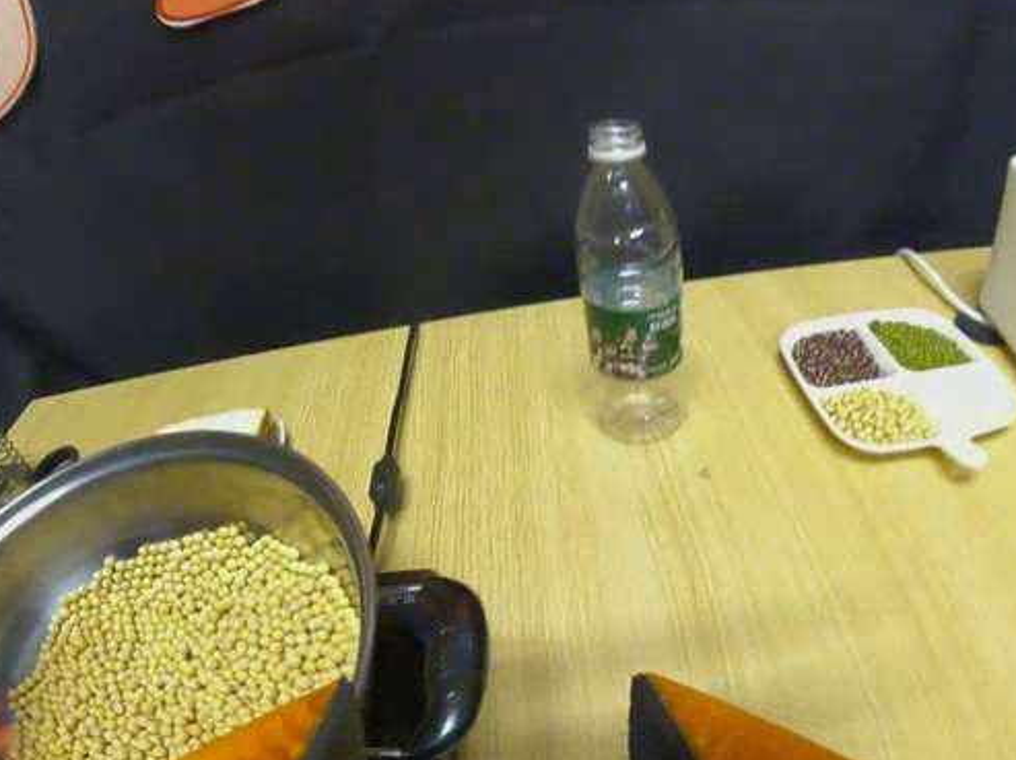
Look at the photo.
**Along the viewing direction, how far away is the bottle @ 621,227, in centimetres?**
34.0

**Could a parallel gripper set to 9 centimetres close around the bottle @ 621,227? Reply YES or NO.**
YES

